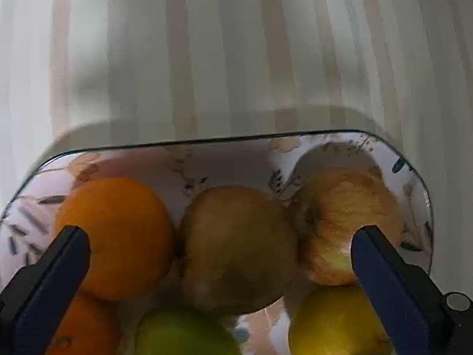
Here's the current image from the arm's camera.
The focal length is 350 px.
10 cm wide hole, the brown fruit at <237, 232> pass or not Answer: yes
Seen from the camera, which is farther off, the brown fruit at <237, 232> or the fruit plate at <274, 165>? Answer: fruit plate
How far is the green fruit at <186, 354> from where the picture was taken in centimeters? Digits only. Answer: 14.8
